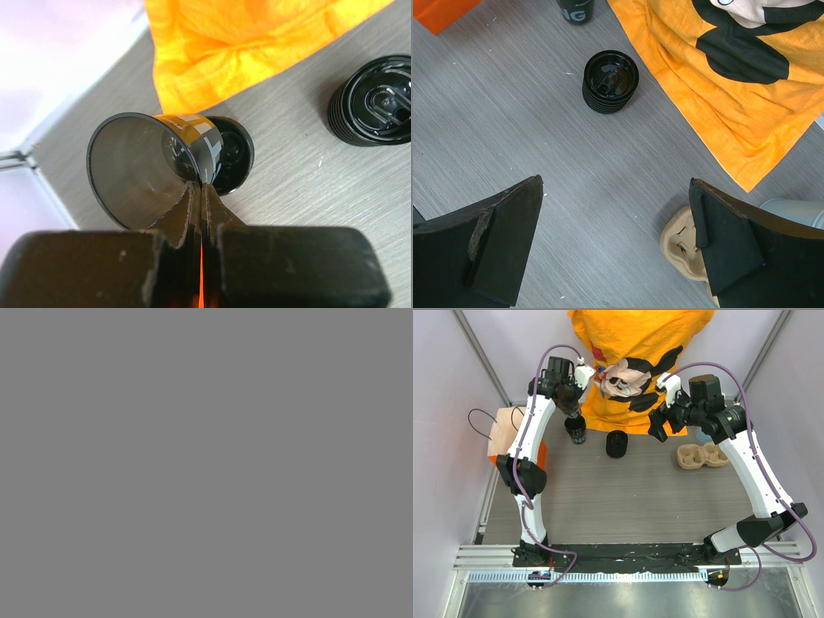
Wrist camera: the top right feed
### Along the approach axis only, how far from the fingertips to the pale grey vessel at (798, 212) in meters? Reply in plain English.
Something like 0.103 m.

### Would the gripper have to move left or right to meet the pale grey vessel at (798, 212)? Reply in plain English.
Right!

